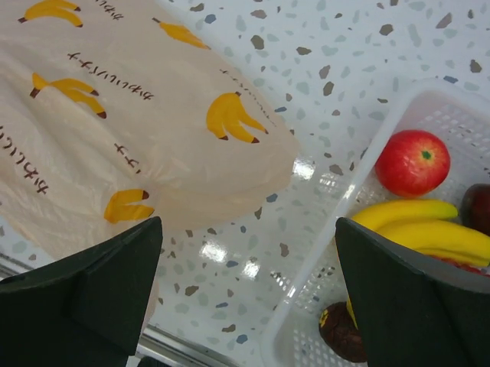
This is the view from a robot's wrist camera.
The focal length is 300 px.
On a round trip from its current spot to the banana at (119, 209) and back, does the gripper's outbound leg head left in the camera view?
yes
Looking through the wrist camera, on which side of the gripper would you not find the banana at (119, 209): left or right?
right
If the camera had to face the white perforated basket at (434, 106) squarely, which way would it rotate, right or left?
right
Pulling the white perforated basket at (434, 106) toward the side edge of the photo it's farthest from: right or left?
left
